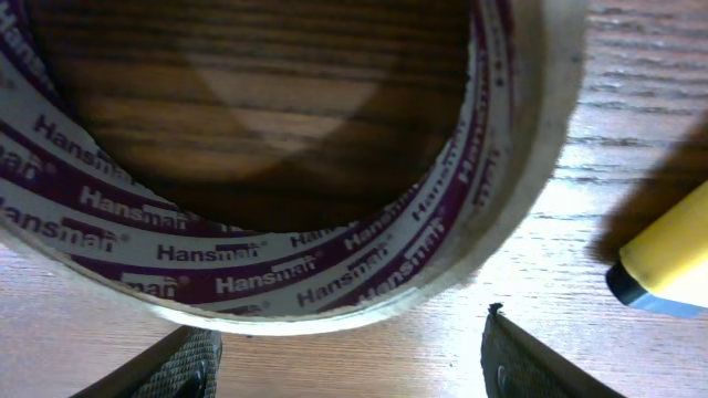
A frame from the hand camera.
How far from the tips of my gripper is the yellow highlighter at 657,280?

7.2 centimetres

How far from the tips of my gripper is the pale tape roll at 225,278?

3.7 centimetres

